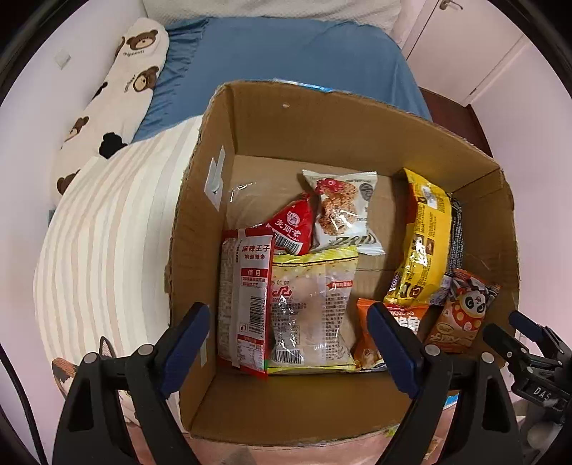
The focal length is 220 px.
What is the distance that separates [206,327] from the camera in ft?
0.324

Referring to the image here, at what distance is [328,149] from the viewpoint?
0.692 feet

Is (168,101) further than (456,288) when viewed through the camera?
Yes

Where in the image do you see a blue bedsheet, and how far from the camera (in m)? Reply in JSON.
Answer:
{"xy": [286, 54], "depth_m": 0.673}

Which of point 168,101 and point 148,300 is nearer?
point 148,300

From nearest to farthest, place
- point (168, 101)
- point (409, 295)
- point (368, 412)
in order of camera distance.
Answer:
point (368, 412) < point (409, 295) < point (168, 101)

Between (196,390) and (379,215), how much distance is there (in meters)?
0.248

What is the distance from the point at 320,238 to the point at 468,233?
0.223 metres

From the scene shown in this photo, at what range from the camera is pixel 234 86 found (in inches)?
5.25

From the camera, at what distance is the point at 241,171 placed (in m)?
0.225

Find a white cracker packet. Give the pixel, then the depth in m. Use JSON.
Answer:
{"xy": [341, 211], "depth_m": 0.199}

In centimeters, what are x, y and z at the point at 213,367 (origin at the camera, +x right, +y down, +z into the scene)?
(-6.9, 11.9, 17.7)

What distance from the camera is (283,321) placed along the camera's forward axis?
17.6 cm

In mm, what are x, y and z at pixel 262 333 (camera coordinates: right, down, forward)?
(-20, 76, 171)

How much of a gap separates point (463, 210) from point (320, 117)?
0.242 metres

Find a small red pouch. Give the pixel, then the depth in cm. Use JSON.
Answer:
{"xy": [291, 225], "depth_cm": 19.1}

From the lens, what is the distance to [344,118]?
0.167 metres

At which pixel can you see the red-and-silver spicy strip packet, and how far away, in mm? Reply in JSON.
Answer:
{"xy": [245, 304], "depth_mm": 183}

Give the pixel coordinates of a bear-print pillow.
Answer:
[118, 89]

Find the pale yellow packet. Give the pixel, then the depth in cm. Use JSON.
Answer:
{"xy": [313, 308], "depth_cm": 17.9}

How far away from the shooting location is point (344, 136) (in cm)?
18.9

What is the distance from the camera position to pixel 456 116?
4.043 feet

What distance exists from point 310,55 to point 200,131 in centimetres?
90.6
